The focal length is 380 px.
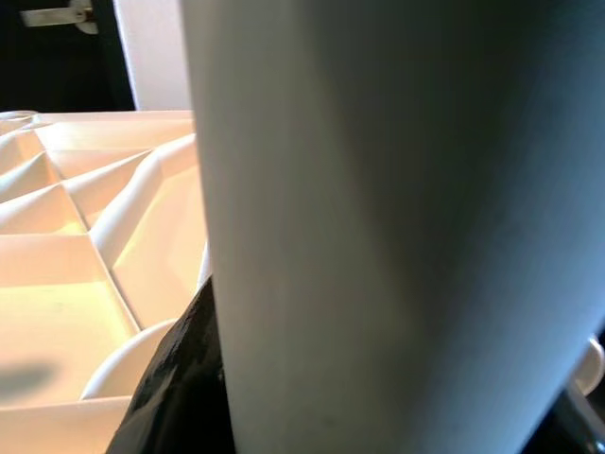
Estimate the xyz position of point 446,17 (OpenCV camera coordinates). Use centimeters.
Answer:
(1.5, -2.1, 3.9)

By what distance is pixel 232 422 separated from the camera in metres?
0.064

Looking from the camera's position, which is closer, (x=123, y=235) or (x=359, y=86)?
(x=359, y=86)

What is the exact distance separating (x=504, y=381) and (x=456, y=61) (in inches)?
1.76

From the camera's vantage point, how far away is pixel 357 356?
0.177 ft

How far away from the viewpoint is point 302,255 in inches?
1.98

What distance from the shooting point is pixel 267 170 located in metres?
0.048

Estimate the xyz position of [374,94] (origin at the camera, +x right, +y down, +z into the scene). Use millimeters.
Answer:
(8, -14, 42)

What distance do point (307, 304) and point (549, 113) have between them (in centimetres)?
3.7

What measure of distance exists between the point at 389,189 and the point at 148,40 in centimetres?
72.2

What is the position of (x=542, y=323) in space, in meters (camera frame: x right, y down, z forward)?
(0.033, 0.014, 0.052)

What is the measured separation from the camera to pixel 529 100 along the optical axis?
0.041 meters

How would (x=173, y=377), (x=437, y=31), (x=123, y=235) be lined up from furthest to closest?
1. (x=123, y=235)
2. (x=173, y=377)
3. (x=437, y=31)

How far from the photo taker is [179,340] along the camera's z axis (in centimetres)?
6.5

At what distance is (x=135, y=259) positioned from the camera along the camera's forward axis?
202 mm

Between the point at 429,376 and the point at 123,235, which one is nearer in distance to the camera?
the point at 429,376

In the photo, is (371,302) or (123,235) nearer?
(371,302)

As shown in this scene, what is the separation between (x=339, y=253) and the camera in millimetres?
49

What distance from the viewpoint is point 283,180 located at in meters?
0.048

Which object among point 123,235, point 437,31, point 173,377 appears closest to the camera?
point 437,31

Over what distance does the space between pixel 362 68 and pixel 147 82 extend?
2.393 feet

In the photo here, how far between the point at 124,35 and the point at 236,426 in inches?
28.83
